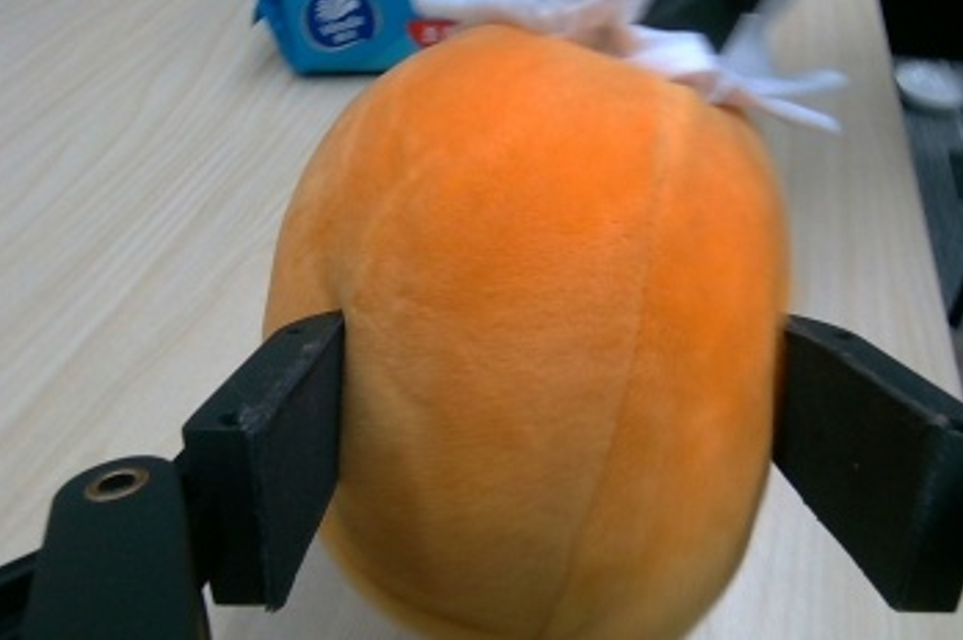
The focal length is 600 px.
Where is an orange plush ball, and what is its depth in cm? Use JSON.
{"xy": [536, 224], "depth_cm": 7.7}
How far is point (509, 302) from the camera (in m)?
0.076
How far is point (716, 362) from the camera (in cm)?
7.9
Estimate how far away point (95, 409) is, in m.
0.191
